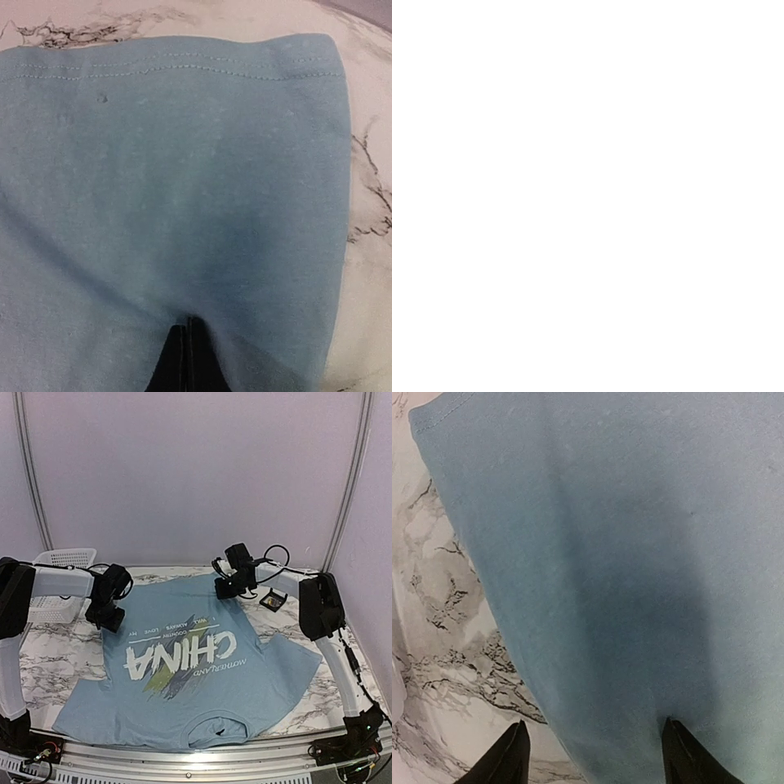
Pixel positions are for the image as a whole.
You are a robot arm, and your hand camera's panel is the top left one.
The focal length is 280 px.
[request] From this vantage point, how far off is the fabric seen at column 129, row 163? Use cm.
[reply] around 11.1 cm
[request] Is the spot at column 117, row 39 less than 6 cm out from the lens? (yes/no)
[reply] no
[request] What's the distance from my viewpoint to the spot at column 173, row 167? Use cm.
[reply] around 11.0 cm
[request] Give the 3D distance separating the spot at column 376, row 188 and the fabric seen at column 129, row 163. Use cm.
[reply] around 10.4 cm
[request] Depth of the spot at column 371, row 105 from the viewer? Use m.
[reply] around 0.110 m
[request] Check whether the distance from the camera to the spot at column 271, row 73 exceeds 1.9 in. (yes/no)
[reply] yes
